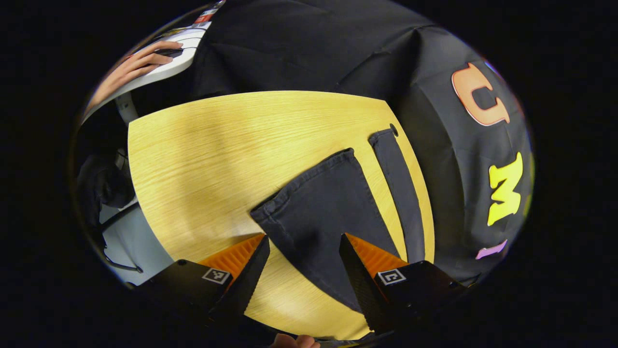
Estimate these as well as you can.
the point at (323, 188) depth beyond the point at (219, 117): 5.1 centimetres
